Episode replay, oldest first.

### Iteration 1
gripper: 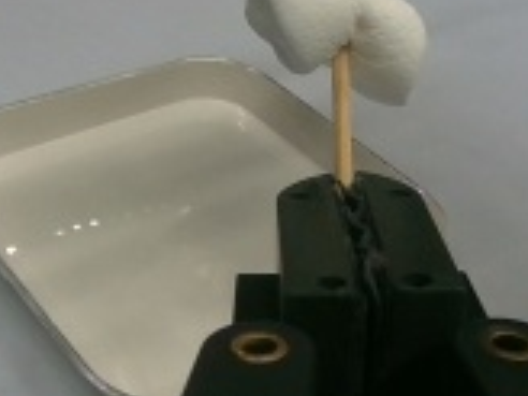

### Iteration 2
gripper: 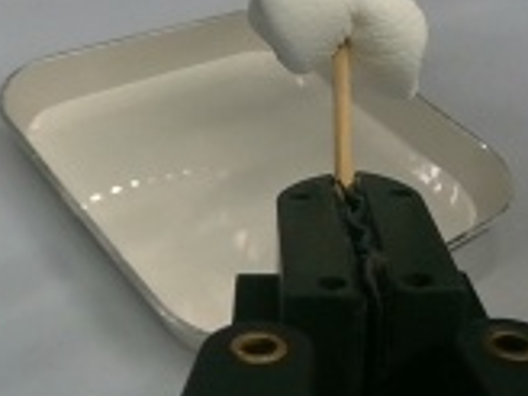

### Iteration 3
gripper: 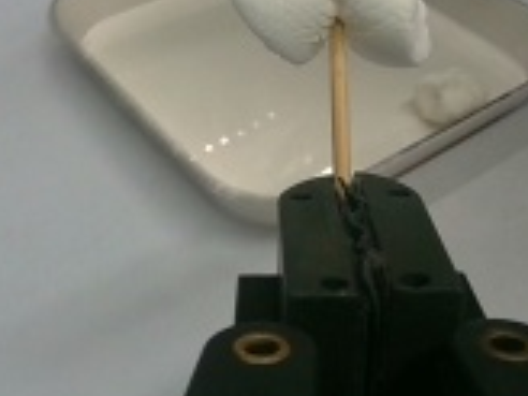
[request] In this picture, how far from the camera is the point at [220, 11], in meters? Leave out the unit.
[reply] 0.293
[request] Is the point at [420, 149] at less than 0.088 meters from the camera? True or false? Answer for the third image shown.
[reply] false
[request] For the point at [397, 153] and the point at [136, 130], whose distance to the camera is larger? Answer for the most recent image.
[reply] point at [136, 130]
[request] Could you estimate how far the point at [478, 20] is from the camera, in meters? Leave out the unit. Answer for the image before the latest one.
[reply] 0.391
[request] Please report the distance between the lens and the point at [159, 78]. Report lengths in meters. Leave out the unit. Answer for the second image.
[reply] 0.297
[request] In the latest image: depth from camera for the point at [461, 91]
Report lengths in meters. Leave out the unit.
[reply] 0.234
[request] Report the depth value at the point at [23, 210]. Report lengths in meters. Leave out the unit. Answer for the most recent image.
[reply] 0.219
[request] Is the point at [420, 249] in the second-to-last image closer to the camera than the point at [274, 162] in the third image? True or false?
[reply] true
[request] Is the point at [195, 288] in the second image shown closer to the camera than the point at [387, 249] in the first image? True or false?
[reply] false
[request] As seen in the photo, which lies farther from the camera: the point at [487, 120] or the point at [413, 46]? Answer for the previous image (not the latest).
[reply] point at [487, 120]
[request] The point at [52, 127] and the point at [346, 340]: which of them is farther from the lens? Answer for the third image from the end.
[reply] point at [52, 127]
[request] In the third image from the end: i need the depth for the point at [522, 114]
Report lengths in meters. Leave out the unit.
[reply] 0.374
